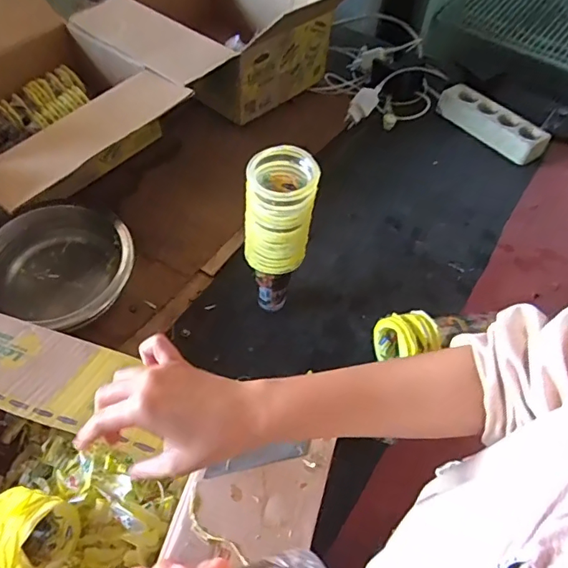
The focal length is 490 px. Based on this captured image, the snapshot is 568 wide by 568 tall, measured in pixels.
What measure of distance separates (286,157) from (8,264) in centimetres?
41.6

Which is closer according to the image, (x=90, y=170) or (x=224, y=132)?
(x=90, y=170)

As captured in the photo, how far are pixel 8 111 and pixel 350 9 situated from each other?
73.3 cm

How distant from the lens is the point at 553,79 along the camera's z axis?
3.797ft

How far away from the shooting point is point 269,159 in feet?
1.778

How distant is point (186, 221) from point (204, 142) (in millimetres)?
172

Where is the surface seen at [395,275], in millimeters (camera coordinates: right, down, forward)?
(161, -10, 747)

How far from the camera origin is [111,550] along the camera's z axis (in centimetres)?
43.8

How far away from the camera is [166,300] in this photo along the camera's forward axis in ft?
2.348

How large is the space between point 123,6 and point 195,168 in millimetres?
327

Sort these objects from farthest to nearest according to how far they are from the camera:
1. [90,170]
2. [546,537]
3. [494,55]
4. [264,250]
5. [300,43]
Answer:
1. [494,55]
2. [300,43]
3. [90,170]
4. [264,250]
5. [546,537]

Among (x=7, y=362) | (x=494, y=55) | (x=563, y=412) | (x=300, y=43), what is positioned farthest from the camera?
(x=494, y=55)

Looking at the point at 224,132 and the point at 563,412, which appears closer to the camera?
the point at 563,412

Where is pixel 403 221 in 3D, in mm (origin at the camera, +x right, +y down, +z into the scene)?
(186, -97, 810)

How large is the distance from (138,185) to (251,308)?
0.986 feet

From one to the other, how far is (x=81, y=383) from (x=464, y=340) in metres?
0.348

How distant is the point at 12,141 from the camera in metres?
0.829

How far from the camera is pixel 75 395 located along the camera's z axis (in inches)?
17.46

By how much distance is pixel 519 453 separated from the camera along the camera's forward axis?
0.317 meters

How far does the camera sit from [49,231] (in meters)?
0.678

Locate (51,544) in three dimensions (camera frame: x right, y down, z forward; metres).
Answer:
(-0.234, 0.262, 0.449)

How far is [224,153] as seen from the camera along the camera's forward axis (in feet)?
2.890

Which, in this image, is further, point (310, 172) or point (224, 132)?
point (224, 132)
